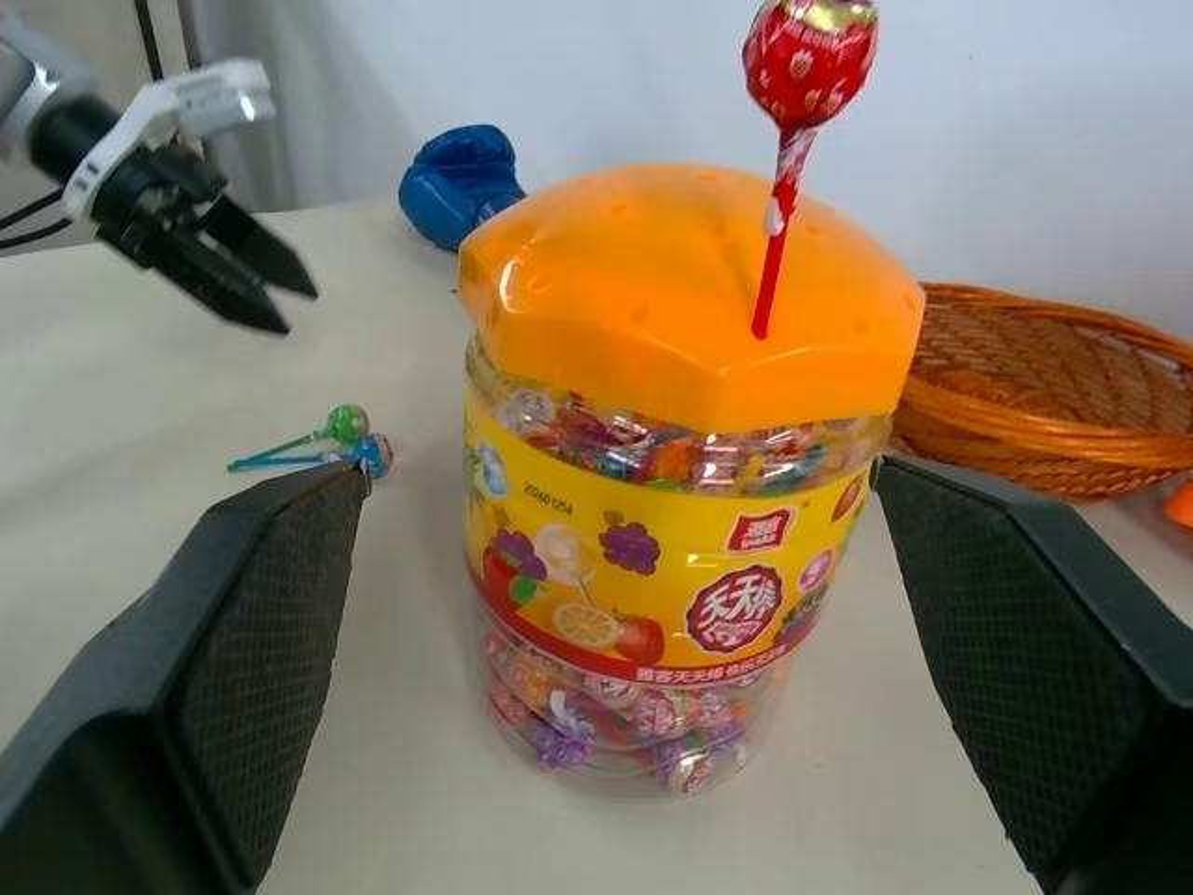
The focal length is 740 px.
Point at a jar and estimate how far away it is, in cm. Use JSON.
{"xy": [681, 504], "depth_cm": 19.5}
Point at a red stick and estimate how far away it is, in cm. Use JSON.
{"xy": [806, 75], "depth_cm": 15.3}
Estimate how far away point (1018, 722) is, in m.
0.069
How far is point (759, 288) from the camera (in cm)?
17.2
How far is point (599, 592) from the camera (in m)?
0.219
